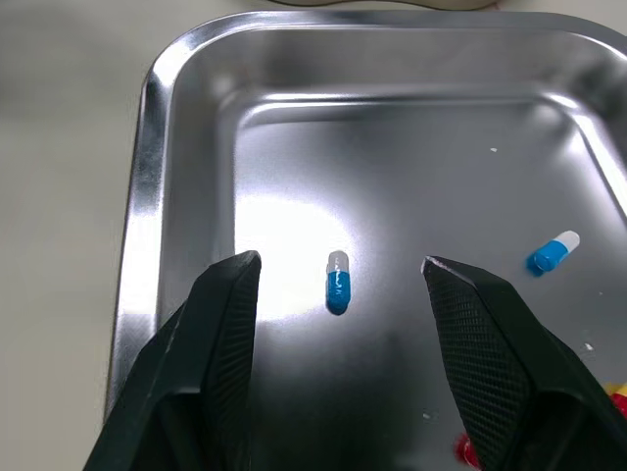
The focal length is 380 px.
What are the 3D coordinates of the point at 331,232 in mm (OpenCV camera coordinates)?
(7, -3, 140)

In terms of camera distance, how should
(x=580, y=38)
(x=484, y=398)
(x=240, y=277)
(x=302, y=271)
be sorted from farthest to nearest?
(x=580, y=38) → (x=302, y=271) → (x=240, y=277) → (x=484, y=398)

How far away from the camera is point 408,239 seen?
141 millimetres

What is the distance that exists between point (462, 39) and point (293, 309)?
0.134m

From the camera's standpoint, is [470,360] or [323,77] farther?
[323,77]

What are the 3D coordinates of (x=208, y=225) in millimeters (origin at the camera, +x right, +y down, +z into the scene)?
(-36, -5, 131)

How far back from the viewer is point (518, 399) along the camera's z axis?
0.060 metres

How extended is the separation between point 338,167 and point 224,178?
0.045m

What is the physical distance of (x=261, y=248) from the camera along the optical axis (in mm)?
135

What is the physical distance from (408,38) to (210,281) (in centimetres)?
13.3

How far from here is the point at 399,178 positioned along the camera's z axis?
0.502 ft

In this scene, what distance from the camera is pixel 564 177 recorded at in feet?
0.529

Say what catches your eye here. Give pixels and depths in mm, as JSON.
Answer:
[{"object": "blue-white capsule", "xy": [336, 286], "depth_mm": 128}]

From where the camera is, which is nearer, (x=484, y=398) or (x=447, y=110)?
(x=484, y=398)

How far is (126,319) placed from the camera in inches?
3.90

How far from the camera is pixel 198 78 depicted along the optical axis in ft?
0.479

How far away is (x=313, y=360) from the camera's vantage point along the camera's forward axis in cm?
12.0
